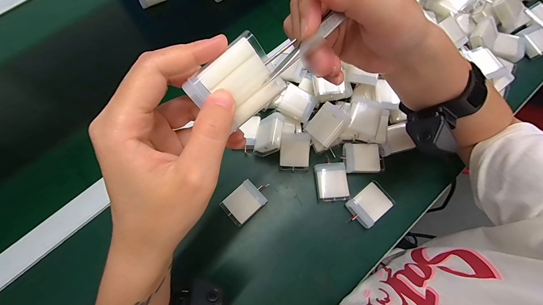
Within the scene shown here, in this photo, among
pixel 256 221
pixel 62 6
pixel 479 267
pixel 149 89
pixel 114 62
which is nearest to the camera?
pixel 149 89

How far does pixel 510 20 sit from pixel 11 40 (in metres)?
1.612

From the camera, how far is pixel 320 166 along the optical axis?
1.106 ft

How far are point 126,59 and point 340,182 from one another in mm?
1296

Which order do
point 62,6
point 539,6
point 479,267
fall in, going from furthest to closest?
point 62,6 > point 539,6 > point 479,267

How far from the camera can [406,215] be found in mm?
335

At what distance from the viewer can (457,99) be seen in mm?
240

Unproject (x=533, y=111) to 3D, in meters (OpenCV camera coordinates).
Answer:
(0.821, -0.128, 0.762)

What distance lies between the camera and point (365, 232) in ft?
1.068

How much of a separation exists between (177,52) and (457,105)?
266 millimetres

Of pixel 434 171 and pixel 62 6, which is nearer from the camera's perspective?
pixel 434 171

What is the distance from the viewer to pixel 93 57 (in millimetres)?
1168

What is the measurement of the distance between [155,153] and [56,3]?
1342 millimetres

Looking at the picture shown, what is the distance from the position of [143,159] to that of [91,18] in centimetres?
135.8

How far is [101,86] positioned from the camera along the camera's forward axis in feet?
4.087

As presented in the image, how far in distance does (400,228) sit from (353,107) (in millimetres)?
176

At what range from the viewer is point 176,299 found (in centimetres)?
22.4

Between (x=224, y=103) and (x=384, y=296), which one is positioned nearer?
(x=224, y=103)

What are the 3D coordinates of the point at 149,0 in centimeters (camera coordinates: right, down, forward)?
(-22.4, -28.0, 44.7)

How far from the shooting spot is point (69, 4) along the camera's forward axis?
102.3 cm

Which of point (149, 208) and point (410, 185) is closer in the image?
point (149, 208)

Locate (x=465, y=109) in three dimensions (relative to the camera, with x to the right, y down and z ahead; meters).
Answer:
(0.196, -0.043, 0.245)

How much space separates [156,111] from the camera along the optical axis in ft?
0.518
